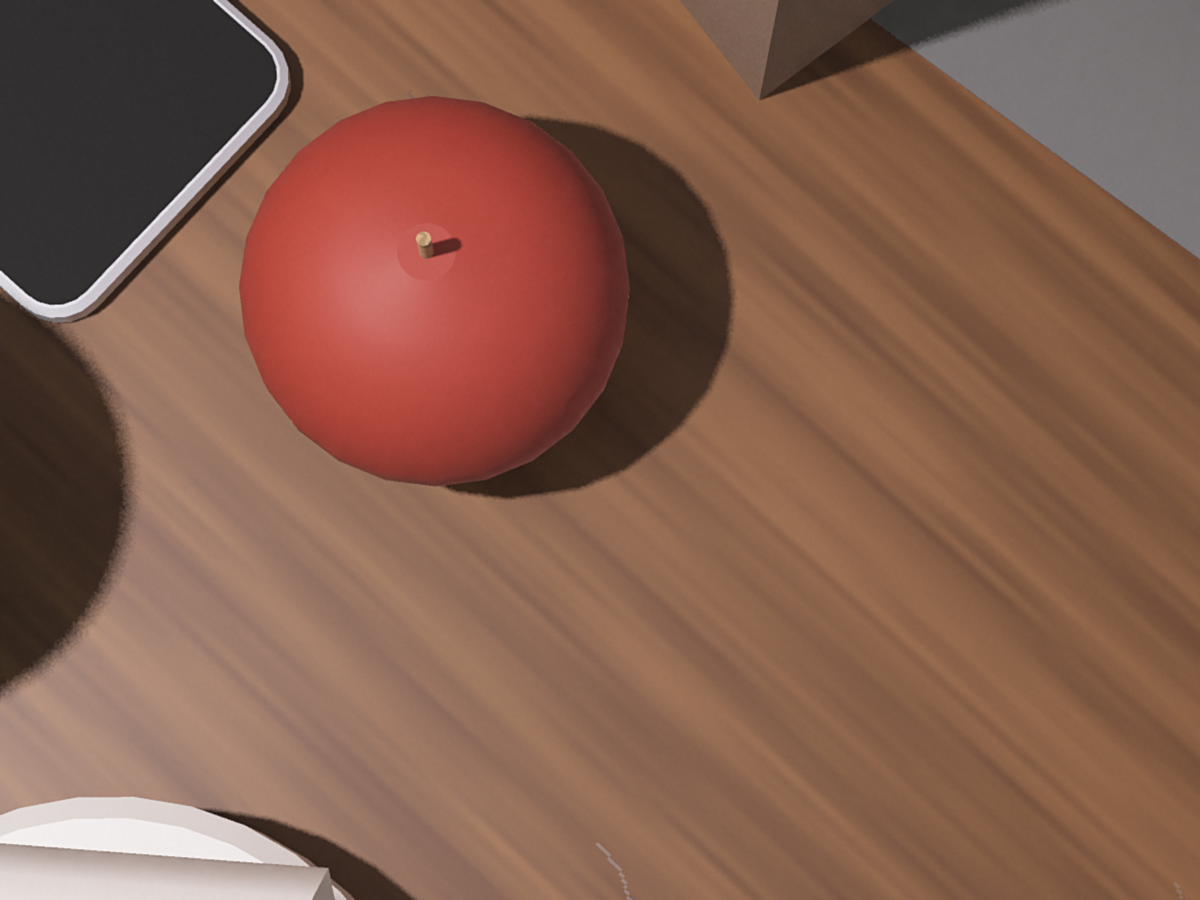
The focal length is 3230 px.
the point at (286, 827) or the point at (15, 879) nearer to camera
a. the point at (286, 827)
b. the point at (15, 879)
b.
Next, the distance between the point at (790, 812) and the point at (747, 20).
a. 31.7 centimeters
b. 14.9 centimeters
b.
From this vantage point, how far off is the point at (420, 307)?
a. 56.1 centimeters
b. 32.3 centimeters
a.
